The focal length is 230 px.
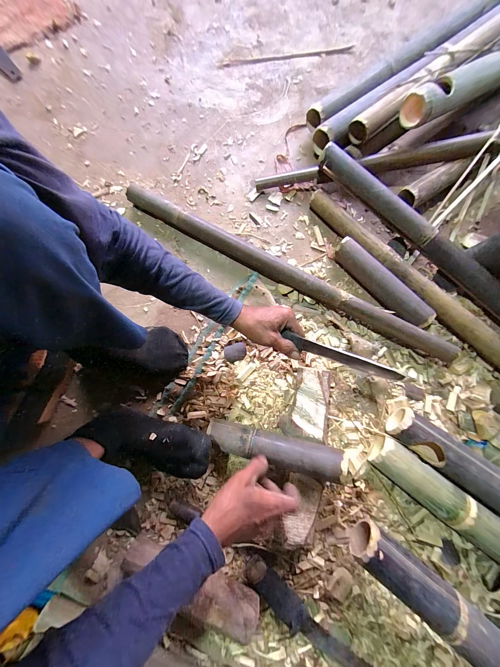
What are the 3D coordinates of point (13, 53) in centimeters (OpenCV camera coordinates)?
(-69.2, -81.9, 68.4)

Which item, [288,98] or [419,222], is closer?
[419,222]

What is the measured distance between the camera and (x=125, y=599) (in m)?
0.253

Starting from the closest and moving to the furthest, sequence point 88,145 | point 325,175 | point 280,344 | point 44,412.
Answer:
point 280,344, point 44,412, point 325,175, point 88,145

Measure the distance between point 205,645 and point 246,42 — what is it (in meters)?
1.487

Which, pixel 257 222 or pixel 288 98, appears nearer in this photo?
pixel 257 222

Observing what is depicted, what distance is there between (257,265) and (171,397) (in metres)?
0.364

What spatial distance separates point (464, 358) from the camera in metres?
0.538

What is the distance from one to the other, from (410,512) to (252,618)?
353 mm

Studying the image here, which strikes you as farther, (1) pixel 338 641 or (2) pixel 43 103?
(2) pixel 43 103

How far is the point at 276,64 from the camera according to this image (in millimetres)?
716

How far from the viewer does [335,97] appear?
619 millimetres

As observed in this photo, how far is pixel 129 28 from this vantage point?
719 millimetres

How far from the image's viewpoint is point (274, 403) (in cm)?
51.9

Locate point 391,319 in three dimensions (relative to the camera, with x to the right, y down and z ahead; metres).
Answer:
(0.308, -0.031, 0.509)

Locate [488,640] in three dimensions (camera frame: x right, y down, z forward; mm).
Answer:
(342, 439, 335)

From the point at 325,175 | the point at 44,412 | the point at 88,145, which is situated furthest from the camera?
the point at 88,145

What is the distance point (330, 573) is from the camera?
0.454m

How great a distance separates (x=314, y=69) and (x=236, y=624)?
4.372 ft

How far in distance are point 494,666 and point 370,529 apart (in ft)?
0.683

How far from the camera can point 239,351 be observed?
1.747 feet

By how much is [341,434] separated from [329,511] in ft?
0.493

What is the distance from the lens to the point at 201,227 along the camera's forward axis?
565 mm
